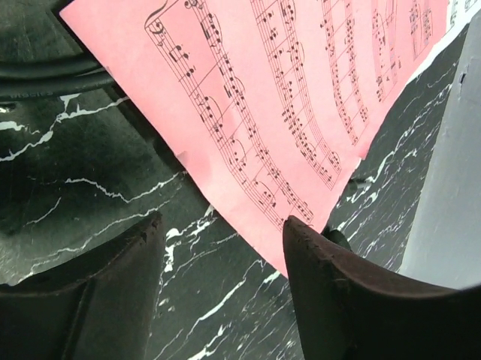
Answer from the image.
> Are the gripper fingertips closer than 19 centimeters to the paper at <263, 80>? (Y/N)
Y
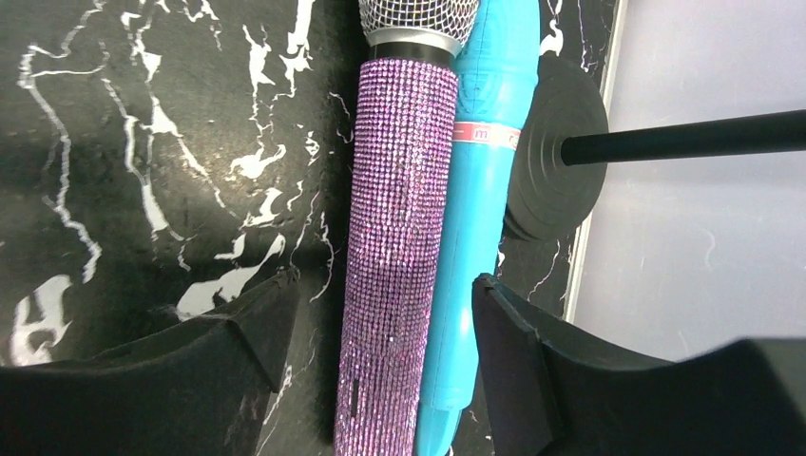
> Are the gripper fingertips closer than 25 centimeters to the slim blue plastic microphone at <496, 62>? (Y/N)
Y
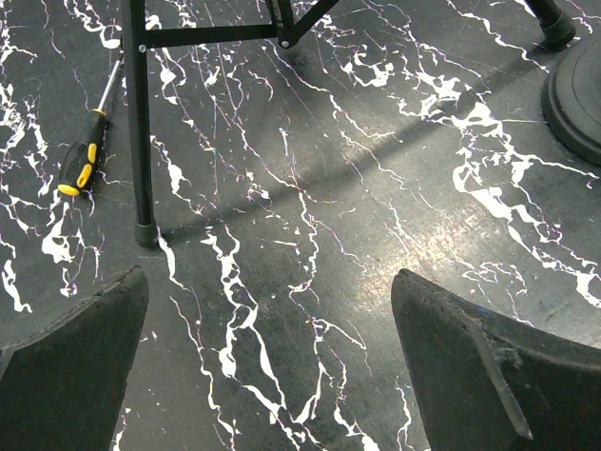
> Are the gripper fingertips closer than 20 centimeters to the yellow-and-black screwdriver at <79, 166>? (Y/N)
N
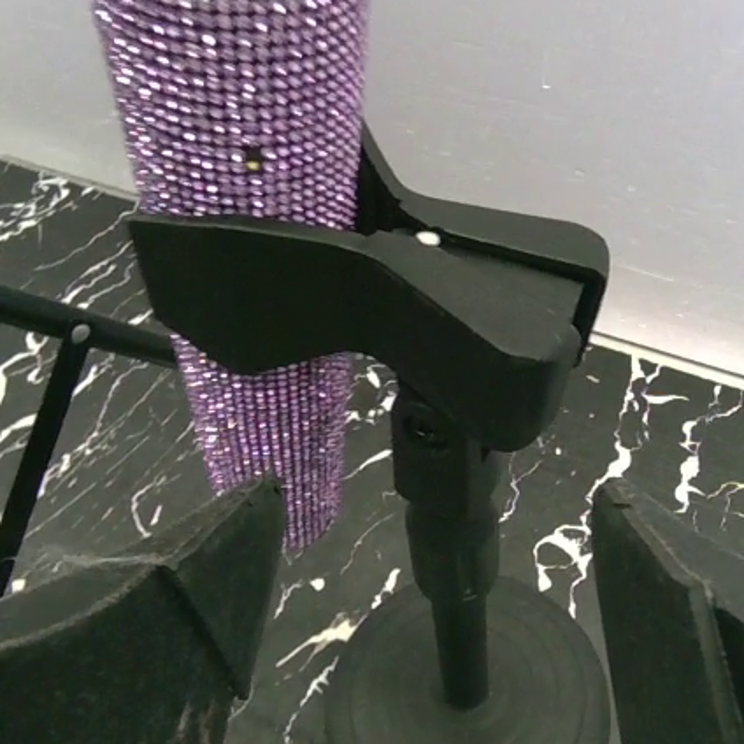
> Are the gripper fingertips closer than 5 centimeters to the purple glitter microphone at <236, 48>? (Y/N)
N
